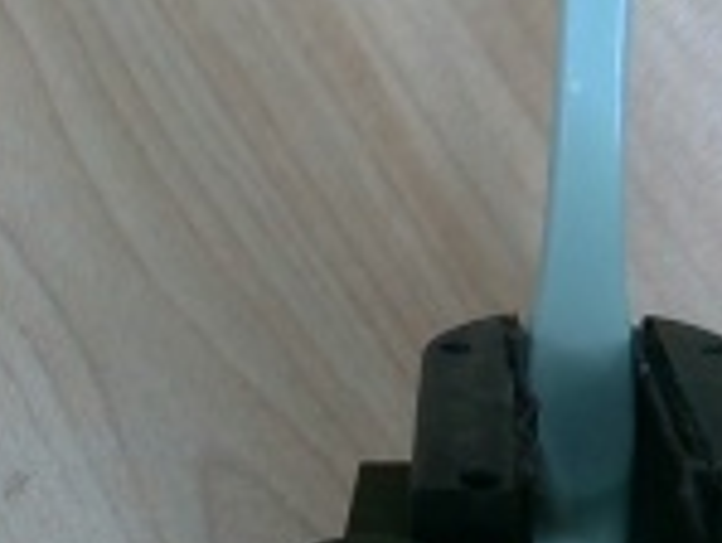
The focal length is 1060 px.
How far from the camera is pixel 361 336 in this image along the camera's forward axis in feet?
0.45

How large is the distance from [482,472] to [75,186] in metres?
0.08

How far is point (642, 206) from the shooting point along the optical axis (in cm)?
13.0

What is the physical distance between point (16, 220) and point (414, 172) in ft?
0.17

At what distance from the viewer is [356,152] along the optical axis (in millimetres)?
134

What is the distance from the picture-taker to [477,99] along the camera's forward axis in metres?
0.13

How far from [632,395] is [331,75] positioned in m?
0.06

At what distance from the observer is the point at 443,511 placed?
75mm

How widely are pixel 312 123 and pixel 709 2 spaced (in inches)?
2.01

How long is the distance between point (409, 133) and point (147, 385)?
0.05 m

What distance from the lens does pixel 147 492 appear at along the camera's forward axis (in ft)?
0.47

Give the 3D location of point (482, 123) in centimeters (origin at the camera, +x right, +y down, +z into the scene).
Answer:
(1.5, -1.8, 13.2)

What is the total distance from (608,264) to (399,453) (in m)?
0.05

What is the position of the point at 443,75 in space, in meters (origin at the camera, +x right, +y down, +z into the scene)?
(0.011, -0.024, 0.132)

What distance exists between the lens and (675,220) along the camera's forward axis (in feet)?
0.42

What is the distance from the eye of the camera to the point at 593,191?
92mm

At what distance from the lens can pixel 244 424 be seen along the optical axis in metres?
0.14

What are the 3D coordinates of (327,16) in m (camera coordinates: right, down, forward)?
(-0.004, -0.031, 0.133)
